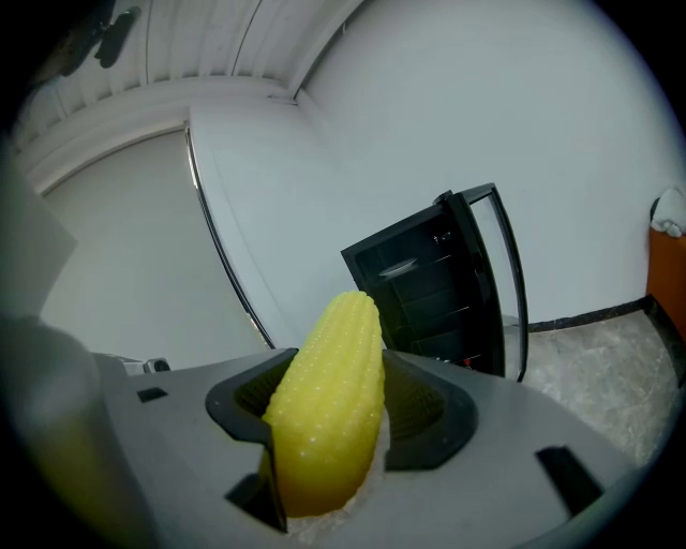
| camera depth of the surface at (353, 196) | 1278 millimeters |
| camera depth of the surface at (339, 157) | 1203 millimeters |
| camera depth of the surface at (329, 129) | 1134 millimeters |
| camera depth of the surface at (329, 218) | 1081 millimeters |
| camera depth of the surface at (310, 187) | 1045 millimeters |
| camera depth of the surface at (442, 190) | 853 millimeters |
